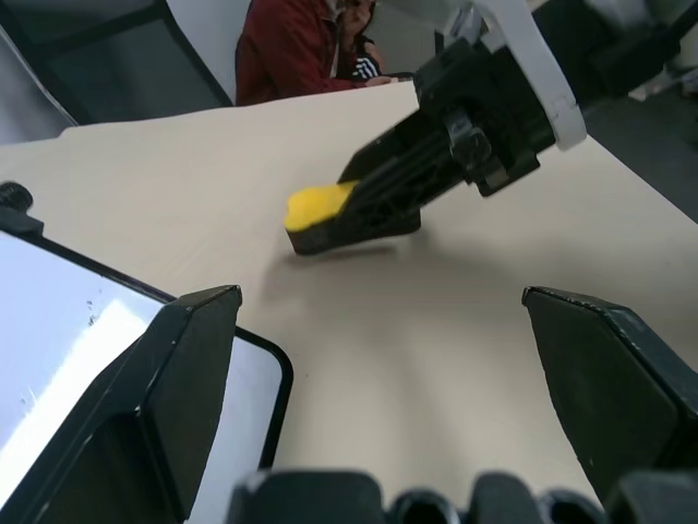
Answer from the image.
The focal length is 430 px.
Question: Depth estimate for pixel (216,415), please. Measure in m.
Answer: Around 0.087 m

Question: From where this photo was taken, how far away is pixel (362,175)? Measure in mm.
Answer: Around 202 mm

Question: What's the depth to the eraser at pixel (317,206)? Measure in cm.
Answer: Around 21.0 cm

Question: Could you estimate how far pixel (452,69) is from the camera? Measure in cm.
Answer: Around 15.8 cm

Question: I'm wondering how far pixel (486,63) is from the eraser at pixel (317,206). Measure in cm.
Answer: Around 9.7 cm

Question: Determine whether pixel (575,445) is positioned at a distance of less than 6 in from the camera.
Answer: Yes

